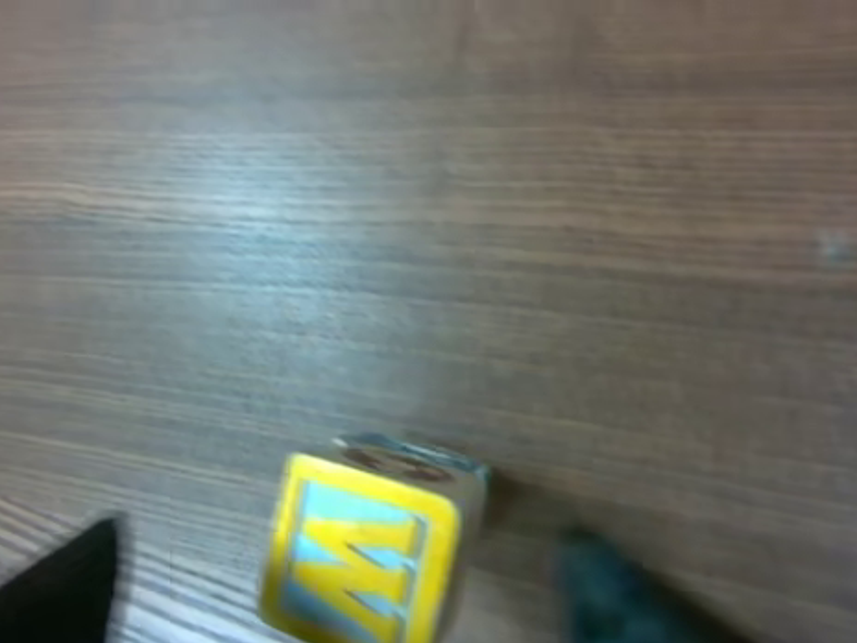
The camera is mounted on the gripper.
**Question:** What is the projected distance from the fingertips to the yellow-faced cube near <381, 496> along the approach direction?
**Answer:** 0.6 cm

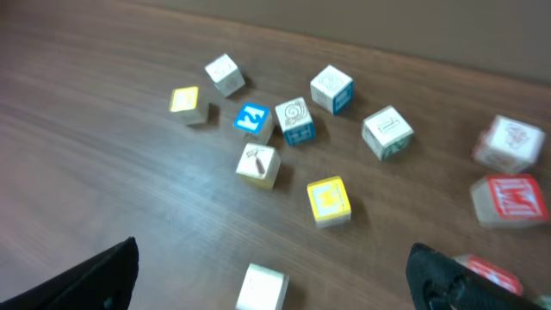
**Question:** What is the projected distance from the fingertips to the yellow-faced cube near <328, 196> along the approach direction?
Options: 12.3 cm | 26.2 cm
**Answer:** 12.3 cm

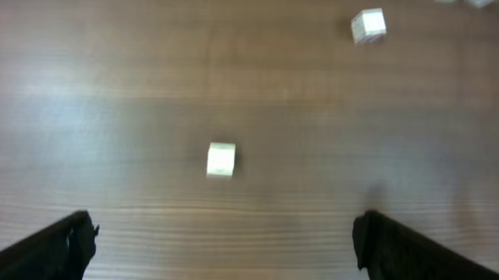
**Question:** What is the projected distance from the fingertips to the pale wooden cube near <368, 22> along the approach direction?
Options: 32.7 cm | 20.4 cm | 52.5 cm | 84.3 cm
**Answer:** 32.7 cm

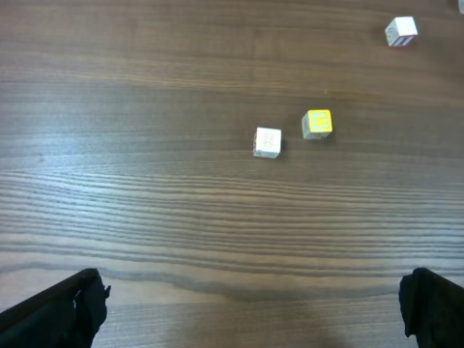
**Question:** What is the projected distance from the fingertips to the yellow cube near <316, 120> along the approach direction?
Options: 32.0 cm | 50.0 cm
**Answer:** 32.0 cm

